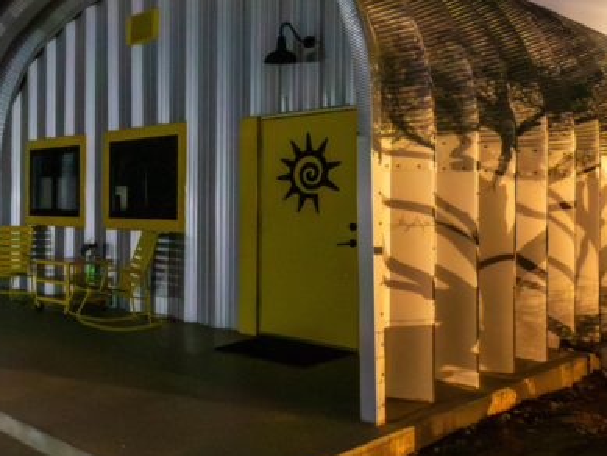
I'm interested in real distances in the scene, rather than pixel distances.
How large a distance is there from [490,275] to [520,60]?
5.93ft

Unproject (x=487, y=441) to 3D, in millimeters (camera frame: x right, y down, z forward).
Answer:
(1071, 1265, 5405)

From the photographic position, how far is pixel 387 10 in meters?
5.07

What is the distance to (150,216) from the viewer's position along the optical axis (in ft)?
26.8

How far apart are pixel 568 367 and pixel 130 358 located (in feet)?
11.3

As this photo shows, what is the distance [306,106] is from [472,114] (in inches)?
68.7

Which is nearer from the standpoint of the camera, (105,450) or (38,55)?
(105,450)

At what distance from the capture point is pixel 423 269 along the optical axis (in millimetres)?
5138

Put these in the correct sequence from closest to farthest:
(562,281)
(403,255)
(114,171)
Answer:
(403,255) < (562,281) < (114,171)

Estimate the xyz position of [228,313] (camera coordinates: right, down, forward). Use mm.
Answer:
(-742, 786, 7655)

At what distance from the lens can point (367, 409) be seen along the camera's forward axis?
4.95 m

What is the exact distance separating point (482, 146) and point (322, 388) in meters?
2.03

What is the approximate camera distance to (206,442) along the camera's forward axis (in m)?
4.51

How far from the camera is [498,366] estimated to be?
6.29 meters

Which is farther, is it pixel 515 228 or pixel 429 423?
pixel 515 228

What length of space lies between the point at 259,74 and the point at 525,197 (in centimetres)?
250

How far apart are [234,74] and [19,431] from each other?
3.95 metres

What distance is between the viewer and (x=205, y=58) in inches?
300

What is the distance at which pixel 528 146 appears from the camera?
6.28m

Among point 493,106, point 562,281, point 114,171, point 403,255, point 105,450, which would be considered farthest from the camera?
point 114,171

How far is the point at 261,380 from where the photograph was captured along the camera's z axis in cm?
591

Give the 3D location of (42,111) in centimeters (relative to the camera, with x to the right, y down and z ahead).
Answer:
(-319, -140, 919)

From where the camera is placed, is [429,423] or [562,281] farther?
[562,281]
